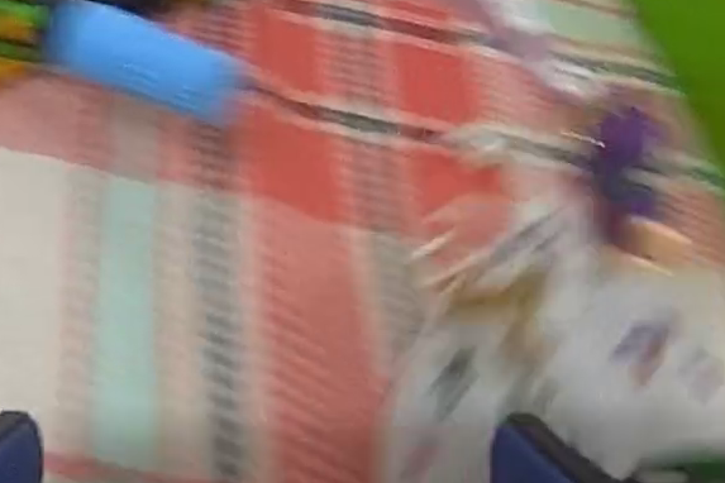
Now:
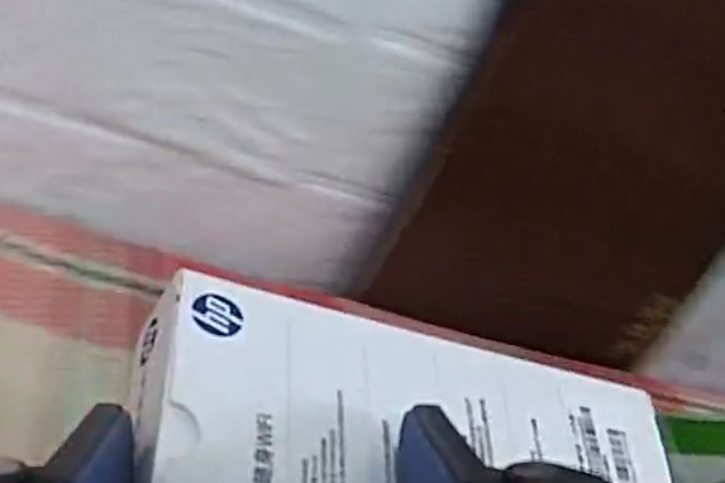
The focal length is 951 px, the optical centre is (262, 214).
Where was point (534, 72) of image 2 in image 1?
out of view
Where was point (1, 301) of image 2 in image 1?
out of view
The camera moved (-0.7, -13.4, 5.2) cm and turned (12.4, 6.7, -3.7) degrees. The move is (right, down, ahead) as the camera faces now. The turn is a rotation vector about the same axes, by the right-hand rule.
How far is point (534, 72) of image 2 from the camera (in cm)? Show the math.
Same point in image 1: out of view, so can't triangulate
Depth by eye ≈ 36.9 cm
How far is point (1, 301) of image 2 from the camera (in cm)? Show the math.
Same point in image 1: out of view, so can't triangulate
Depth by eye ≈ 33.4 cm
